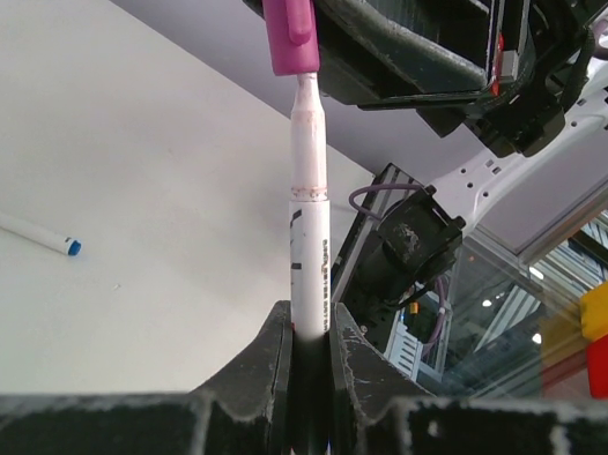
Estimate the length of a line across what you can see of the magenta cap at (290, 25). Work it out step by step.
Actual span ≈ 1.0 cm
Edges: (268, 28), (315, 22)
Apparent span = √((315 - 268)² + (28 - 22)²) = 47 px
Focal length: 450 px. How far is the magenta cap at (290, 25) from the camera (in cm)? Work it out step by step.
Distance from the camera = focal length × actual span / apparent span = 450 × 1.0 / 47 = 9.6 cm
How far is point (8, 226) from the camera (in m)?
0.400
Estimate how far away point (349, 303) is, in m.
0.534
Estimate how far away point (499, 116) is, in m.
0.272
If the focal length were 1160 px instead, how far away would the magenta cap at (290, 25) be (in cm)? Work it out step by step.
Distance from the camera = focal length × actual span / apparent span = 1160 × 1.0 / 47 = 24.7 cm
